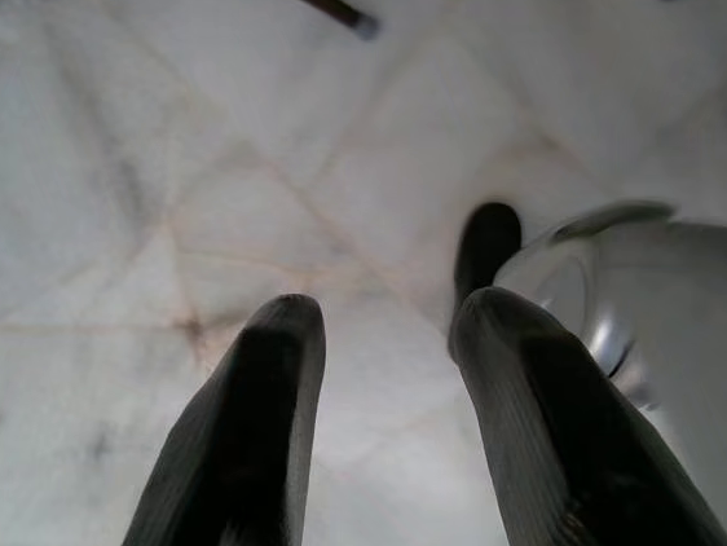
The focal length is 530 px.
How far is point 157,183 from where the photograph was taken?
70.5 cm

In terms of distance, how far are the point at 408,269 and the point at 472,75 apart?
0.809 feet

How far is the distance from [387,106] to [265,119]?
0.157 m

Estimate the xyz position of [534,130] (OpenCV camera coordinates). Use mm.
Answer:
(205, -171, 634)

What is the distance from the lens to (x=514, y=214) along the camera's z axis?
2.112ft

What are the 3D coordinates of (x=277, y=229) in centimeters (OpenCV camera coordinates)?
(-11.2, -5.6, 68.5)

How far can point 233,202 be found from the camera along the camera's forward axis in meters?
0.690

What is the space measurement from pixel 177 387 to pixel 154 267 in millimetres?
169

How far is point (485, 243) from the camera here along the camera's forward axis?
2.107 ft

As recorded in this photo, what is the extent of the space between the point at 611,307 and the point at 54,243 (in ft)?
2.453

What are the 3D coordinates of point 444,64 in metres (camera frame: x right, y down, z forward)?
(0.097, -0.252, 0.637)

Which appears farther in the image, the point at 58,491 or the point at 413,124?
the point at 58,491

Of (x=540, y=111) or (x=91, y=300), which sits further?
(x=91, y=300)

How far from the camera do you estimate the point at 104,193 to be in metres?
0.719

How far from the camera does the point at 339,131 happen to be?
2.174 feet

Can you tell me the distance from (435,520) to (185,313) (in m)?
0.431

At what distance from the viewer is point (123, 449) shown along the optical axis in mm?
743

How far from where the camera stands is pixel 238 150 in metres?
0.684

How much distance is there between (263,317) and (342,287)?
592 millimetres

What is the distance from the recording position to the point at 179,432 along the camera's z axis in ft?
0.231

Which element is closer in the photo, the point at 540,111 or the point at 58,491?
the point at 540,111
